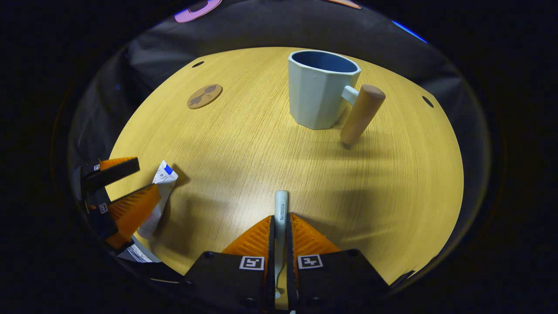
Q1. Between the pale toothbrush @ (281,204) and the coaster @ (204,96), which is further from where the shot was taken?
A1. coaster

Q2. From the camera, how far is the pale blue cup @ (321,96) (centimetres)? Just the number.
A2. 12.8

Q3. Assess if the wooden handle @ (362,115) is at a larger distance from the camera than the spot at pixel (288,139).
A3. Nope

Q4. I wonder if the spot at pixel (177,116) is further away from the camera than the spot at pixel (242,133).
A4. Yep

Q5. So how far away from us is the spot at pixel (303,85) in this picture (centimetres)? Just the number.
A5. 12.5

